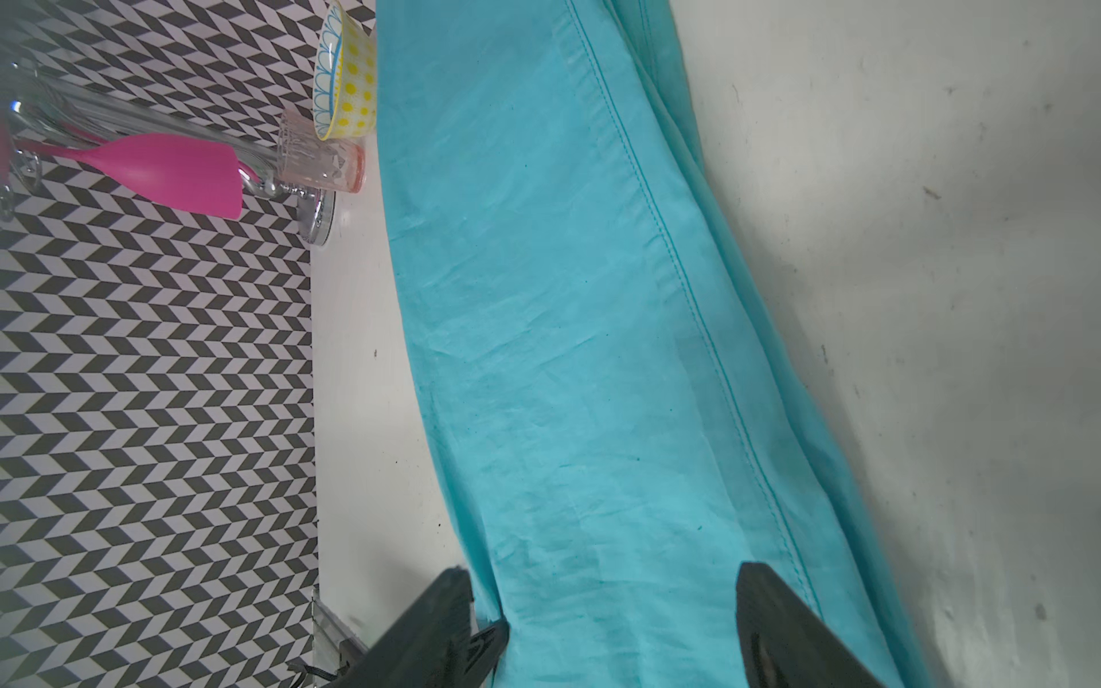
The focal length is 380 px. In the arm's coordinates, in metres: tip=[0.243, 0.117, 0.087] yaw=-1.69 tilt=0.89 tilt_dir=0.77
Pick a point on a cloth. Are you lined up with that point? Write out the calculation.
Cloth: pixel (636, 454)
Spot straight below the gripper: (706, 511)
Error right in the picture ≈ -0.027 m
Error up in the picture ≈ 0.016 m
Picture right, in the arm's axes = (cos(yaw), sin(yaw)) = (cos(-1.69), sin(-1.69)) = (-0.119, -0.993)
Picture up, in the arm's axes = (-sin(yaw), cos(yaw)) = (0.993, -0.119)
Move = error right × picture right + error up × picture up = -0.027 × (-0.119, -0.993) + 0.016 × (0.993, -0.119) = (0.019, 0.025) m
Target = tip + move = (0.243, 0.117) + (0.019, 0.025) = (0.262, 0.142) m
Distance to move = √(0.019² + 0.025²) = 0.031 m
Lined up (within 0.02 m)? 0.031 ≥ 0.02, so no
